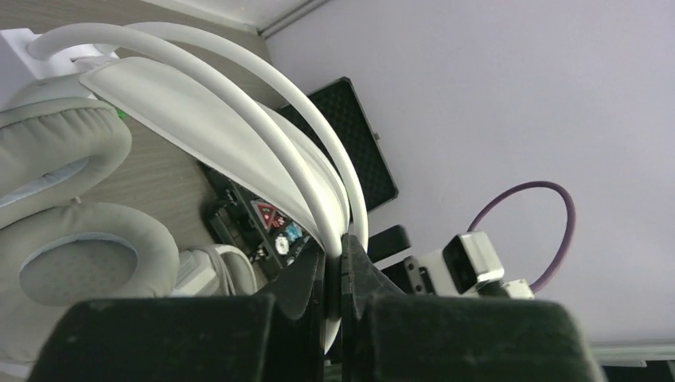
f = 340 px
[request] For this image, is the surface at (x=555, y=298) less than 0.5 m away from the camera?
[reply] No.
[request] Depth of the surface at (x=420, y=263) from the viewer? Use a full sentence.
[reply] From the viewpoint of this photo, the surface at (x=420, y=263) is 0.305 m away.
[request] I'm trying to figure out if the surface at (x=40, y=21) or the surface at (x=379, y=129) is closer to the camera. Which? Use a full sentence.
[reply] Weighing the surface at (x=40, y=21) against the surface at (x=379, y=129) for camera distance, the nearer is the surface at (x=40, y=21).
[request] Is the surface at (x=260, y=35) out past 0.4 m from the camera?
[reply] Yes.
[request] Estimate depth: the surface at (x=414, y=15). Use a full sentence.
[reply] The camera's distance to the surface at (x=414, y=15) comes out to 0.808 m.
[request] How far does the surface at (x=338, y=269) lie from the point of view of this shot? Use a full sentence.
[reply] Seen from the camera, the surface at (x=338, y=269) lies at a depth of 0.096 m.
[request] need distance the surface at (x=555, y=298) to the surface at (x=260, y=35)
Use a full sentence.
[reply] The surface at (x=260, y=35) lies at a distance from the surface at (x=555, y=298) of about 1.024 m.
